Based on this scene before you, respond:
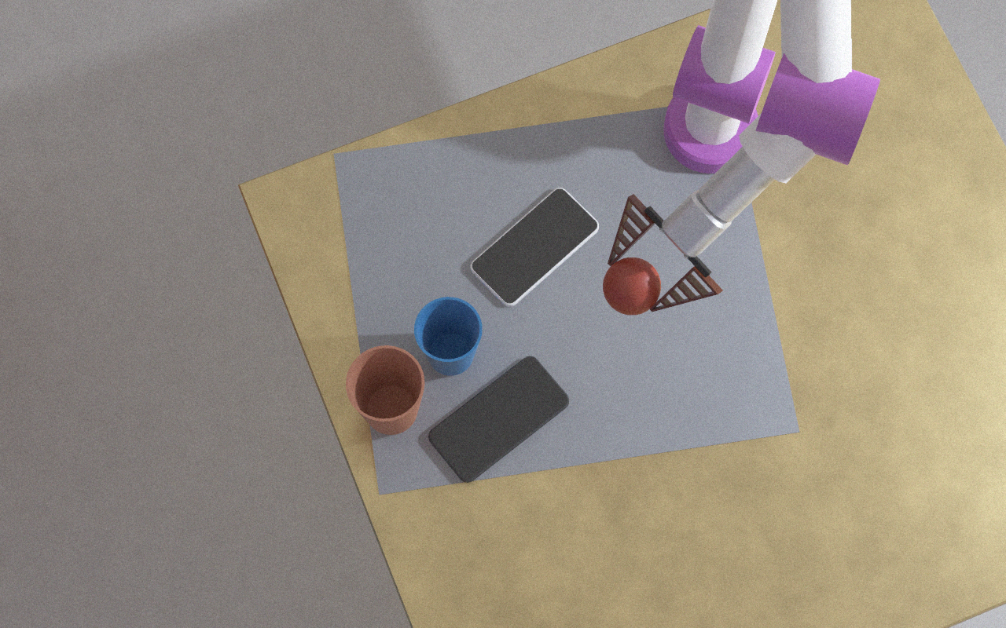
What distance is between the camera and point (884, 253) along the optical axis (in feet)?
6.938

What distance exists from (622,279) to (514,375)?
0.332 metres

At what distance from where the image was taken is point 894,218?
6.983 feet

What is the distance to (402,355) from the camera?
197.8cm

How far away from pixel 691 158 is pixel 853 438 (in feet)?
1.211

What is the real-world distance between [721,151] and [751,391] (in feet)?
0.925

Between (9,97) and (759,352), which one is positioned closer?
(759,352)

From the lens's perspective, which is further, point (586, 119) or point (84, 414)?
point (84, 414)

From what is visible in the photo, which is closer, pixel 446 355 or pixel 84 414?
pixel 446 355

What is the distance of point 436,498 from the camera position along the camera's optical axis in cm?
202.7

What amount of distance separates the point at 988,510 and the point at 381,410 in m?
0.680

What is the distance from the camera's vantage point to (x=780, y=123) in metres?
1.649

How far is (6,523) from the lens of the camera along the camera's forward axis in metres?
2.781

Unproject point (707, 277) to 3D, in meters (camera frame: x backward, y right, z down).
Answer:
(-1.756, 0.196, -0.035)

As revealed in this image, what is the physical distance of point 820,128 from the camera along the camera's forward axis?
5.382 ft

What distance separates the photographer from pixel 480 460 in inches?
79.94

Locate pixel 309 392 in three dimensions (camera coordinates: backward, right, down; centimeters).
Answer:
(-284.3, -30.0, 12.1)
